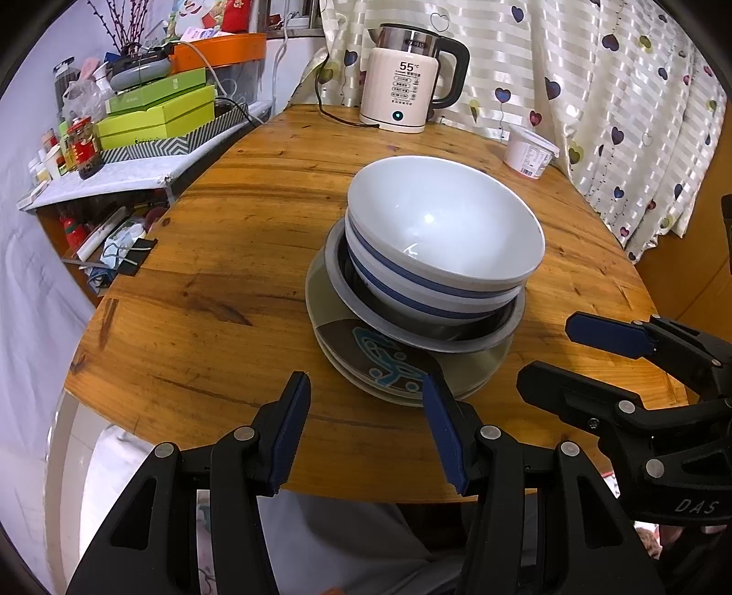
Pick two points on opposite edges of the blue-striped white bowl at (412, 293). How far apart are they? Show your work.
True size ~ 7.7 cm
Opposite edges: (349, 252), (492, 312)
Apparent size = sqrt((492 - 349)**2 + (312 - 252)**2) = 155 px
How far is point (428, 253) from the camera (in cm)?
17.1
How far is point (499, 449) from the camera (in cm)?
6.8
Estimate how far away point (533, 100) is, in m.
0.517
